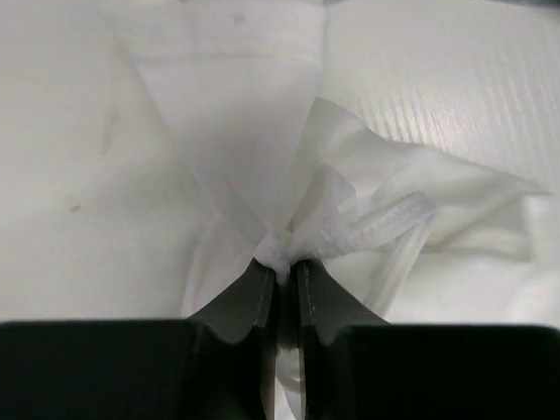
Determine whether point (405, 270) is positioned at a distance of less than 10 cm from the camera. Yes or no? no
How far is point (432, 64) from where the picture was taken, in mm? 177 mm
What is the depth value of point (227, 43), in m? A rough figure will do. 0.17 m
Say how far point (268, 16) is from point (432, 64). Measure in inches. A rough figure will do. 3 in
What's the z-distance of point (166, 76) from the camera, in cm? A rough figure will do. 18 cm
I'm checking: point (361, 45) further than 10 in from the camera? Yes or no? no
